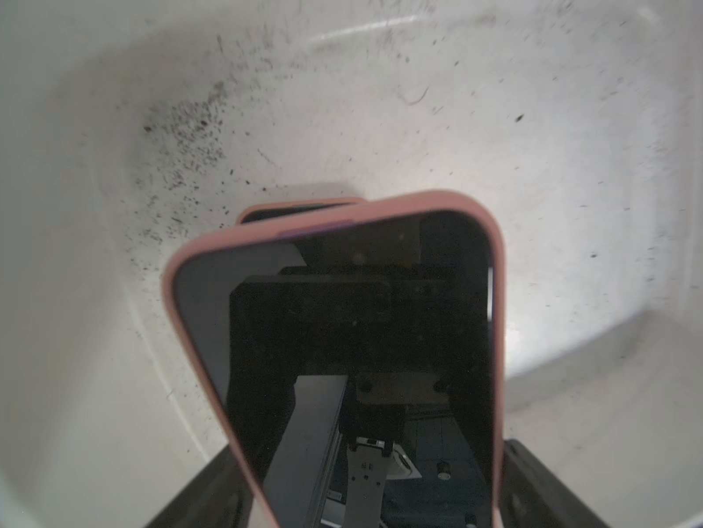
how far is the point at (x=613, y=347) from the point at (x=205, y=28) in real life 29.0 centimetres.
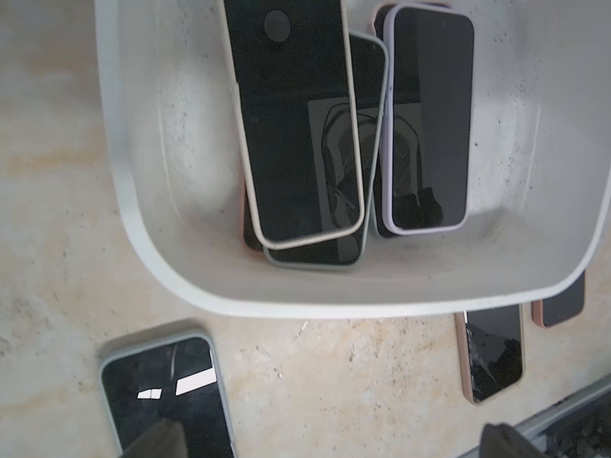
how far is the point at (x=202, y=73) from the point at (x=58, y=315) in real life 17.2 centimetres.
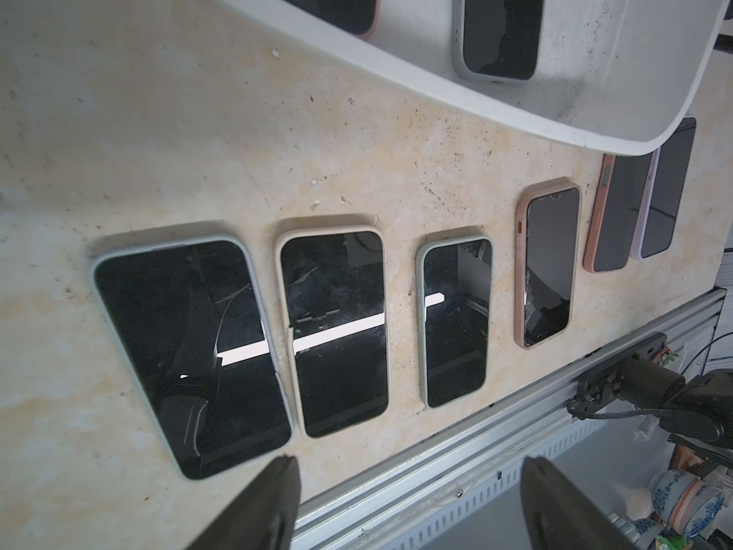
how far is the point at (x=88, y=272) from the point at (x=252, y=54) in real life 13.5 centimetres.
